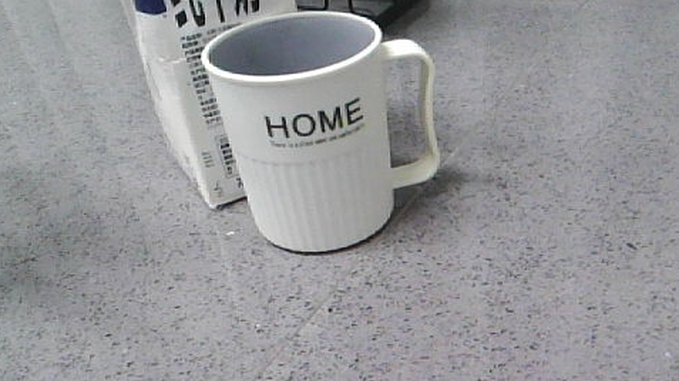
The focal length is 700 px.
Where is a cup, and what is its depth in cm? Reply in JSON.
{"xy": [298, 77], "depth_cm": 28.1}
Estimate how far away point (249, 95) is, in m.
0.288
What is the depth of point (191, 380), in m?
0.294
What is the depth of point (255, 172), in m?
0.322
